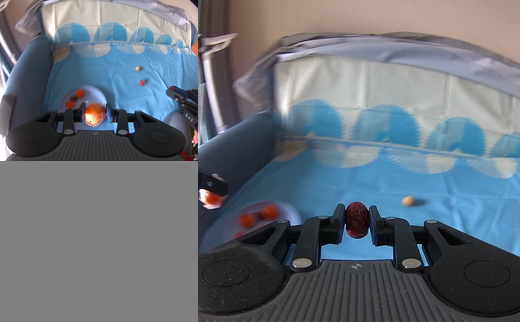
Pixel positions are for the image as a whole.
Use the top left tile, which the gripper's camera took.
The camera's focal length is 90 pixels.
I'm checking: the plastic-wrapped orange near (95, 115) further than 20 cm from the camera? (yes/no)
No
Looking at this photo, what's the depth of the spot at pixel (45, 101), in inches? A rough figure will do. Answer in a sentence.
From the viewpoint of this photo, the spot at pixel (45, 101) is 15 in away.
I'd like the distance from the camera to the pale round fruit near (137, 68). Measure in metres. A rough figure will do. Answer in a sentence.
The camera is separated from the pale round fruit near (137, 68) by 0.51 m.
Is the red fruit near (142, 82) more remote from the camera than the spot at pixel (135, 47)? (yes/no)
No
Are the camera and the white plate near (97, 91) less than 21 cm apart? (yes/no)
No
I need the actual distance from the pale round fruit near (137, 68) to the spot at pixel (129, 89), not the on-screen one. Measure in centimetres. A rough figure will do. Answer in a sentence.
The segment joining the pale round fruit near (137, 68) and the spot at pixel (129, 89) has a length of 16 cm.
